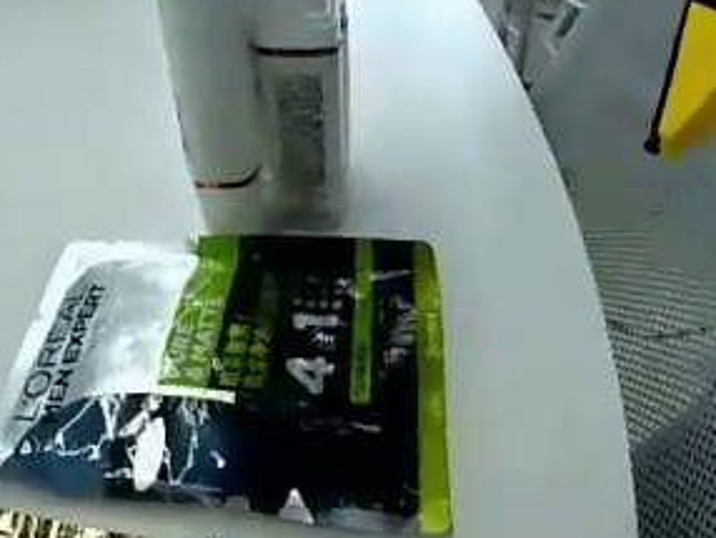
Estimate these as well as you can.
Depth of the spot at (411, 511) from the viewer?
14.3 cm
Can you tell if the spot at (491, 216) is more than 13 cm away from the camera? Yes or no?
Yes
what is distance of the spot at (489, 246) to the camera
23.1 cm
